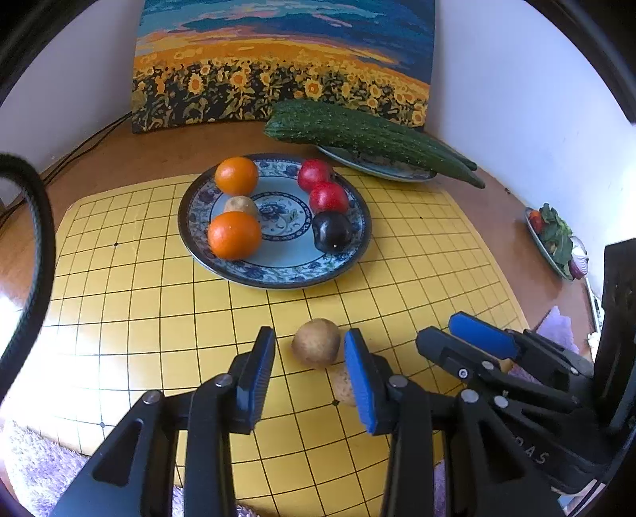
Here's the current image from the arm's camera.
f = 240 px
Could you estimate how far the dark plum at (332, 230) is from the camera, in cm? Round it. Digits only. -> 16
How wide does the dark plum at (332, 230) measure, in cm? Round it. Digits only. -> 3
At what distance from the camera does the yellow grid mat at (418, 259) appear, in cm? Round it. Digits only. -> 19
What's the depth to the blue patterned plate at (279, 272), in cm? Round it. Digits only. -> 15
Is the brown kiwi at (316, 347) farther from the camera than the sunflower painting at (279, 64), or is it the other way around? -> sunflower painting
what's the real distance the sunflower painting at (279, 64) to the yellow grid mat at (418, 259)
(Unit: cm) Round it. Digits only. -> 32
